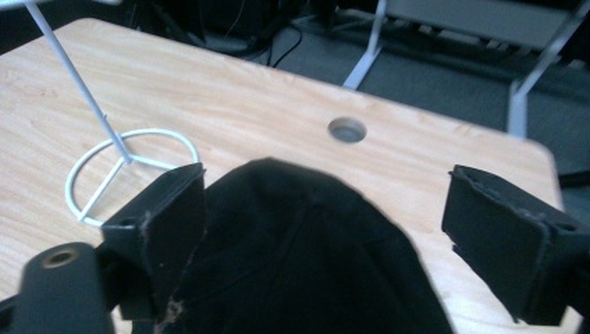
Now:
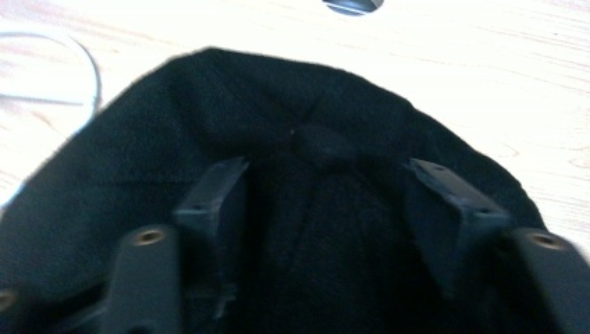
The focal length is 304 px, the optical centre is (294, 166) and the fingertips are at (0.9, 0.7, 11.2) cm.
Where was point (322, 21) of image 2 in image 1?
[329, 145]
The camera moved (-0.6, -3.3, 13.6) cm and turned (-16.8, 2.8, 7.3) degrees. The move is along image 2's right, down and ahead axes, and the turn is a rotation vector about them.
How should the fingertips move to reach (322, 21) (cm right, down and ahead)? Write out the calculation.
In image 1: (329, 145)
Lens distortion: small
Without the rotation = (329, 145) rotated by (16.8, -2.8, -7.3) degrees = (307, 48)
Shift in y = 48 - 21 = 27 px
Pixels from centre = 48 - 166 = -118 px
Depth = (focal length * move down - pixels from centre * move ahead) / shift = (304 * (-3.3) - (-118) * 13.6) / 27 = (-1003.2 - (-1604.8)) / 27 = 601.6 / 27 = 22.3 cm
Right of the camera = (x - centre x) * depth / focal length = (322 - 294) * 22.3 / 304 = 2.1 cm
Down from the camera = (y - centre y) * depth / focal length = (21 - 166) * 22.3 / 304 = -10.6 cm
Offset = (right, down, depth) - fingertips = (2.1, -10.6, 22.3) - (0.9, 0.7, 11.2) = (1.2, -11.3, 11.1) cm
Would closing now pinch that exact spot? no
